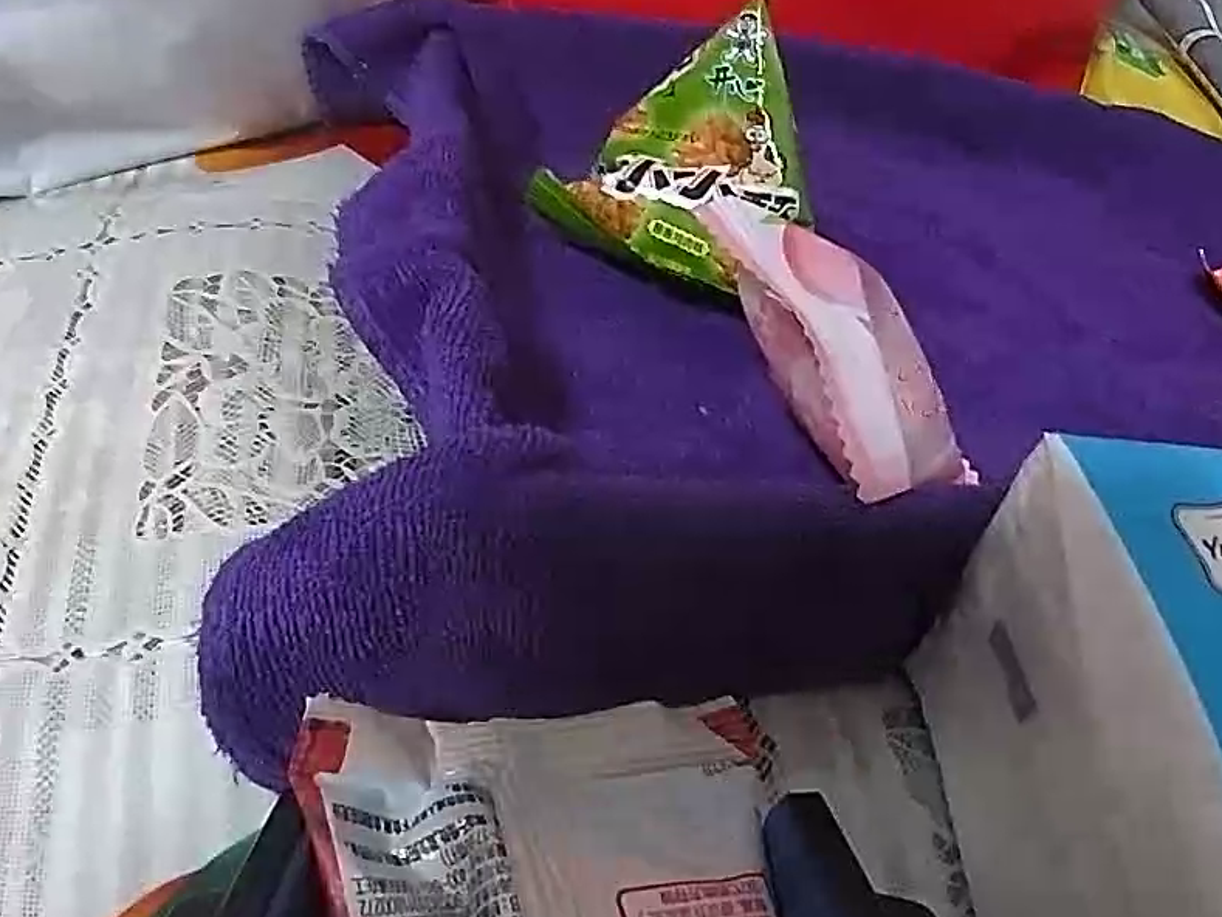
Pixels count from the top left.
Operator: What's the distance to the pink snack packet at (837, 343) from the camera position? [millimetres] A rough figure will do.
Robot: around 130 mm
